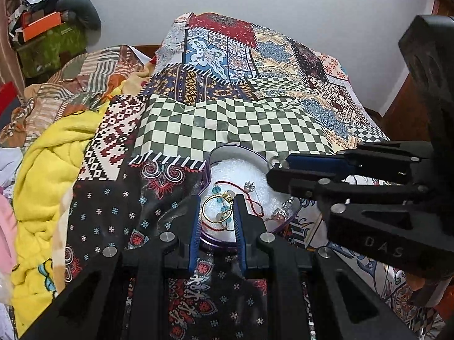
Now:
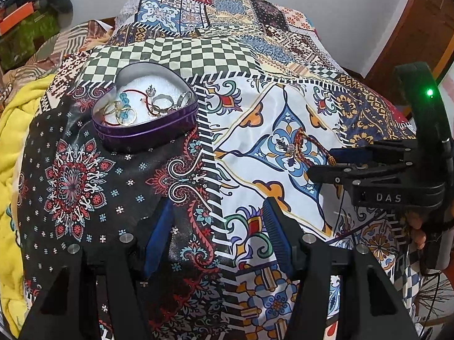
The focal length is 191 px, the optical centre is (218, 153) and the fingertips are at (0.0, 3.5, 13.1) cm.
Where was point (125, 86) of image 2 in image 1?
[215, 174]
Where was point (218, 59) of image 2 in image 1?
[299, 141]
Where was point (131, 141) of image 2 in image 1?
[238, 248]
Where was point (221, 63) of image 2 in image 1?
[303, 147]
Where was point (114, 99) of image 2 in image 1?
[208, 195]
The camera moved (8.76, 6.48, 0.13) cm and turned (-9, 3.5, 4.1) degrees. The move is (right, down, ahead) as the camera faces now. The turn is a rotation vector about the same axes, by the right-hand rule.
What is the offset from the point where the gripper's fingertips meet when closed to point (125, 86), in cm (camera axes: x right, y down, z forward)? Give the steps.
In image 1: (215, 174)
Lens distortion: too large to triangulate
Depth by eye ~ 17.9 cm
Right of the camera ~ -10.0 cm
Down from the camera ~ -7.2 cm
From the fingertips = (right, down, depth) - fingertips = (-10.0, -7.2, 17.9) - (0.0, 3.5, 13.1) = (-10.0, -10.7, 4.8) cm
Between the fingers? no
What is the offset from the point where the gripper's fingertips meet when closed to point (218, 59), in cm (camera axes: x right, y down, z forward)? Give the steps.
In image 1: (299, 141)
Lens distortion: too large to triangulate
Depth by eye ~ 22.7 cm
Right of the camera ~ 0.0 cm
Down from the camera ~ -12.3 cm
From the fingertips = (right, down, depth) - fingertips = (0.0, -12.3, 22.7) - (0.0, 3.5, 13.1) = (0.0, -15.8, 9.6) cm
Between the fingers? no
